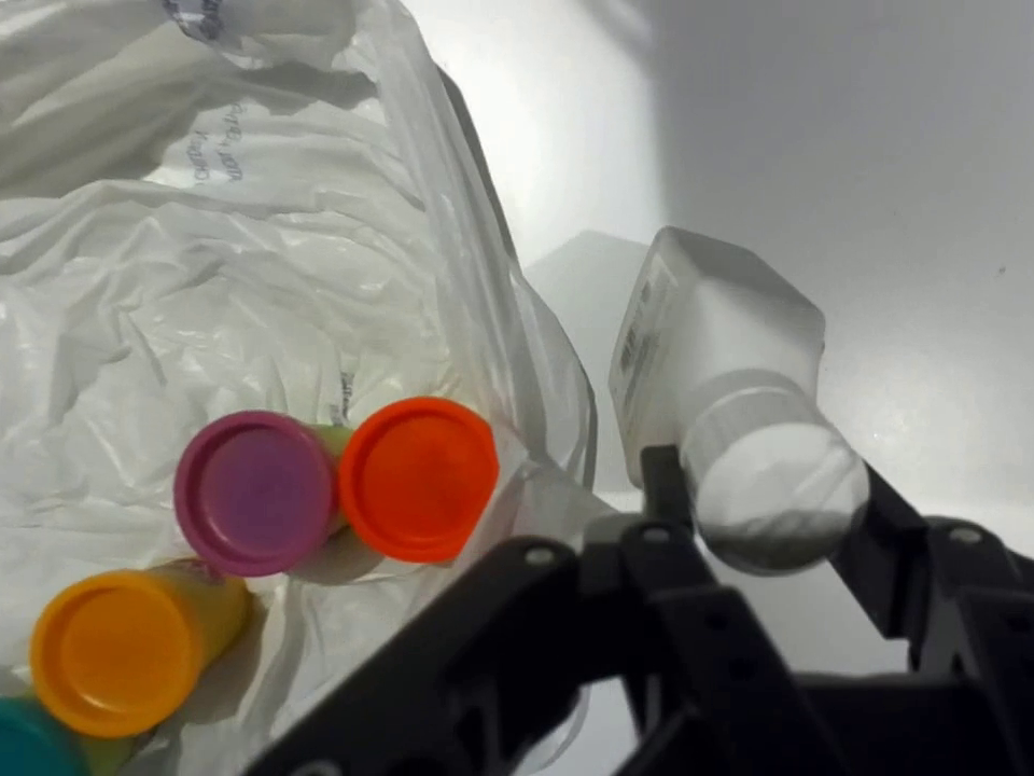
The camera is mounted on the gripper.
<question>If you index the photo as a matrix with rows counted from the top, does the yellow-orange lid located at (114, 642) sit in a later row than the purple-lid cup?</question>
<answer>Yes.</answer>
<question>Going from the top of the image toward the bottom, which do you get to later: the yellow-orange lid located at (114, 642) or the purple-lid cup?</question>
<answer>The yellow-orange lid.</answer>
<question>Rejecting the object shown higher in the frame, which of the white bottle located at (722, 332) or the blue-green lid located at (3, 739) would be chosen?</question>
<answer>The blue-green lid.</answer>
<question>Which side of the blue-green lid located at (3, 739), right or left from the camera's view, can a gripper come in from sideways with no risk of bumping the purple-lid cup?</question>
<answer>Left.</answer>
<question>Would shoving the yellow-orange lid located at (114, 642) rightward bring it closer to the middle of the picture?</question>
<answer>Yes.</answer>
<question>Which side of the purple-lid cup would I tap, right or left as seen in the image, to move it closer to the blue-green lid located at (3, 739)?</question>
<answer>Right.</answer>
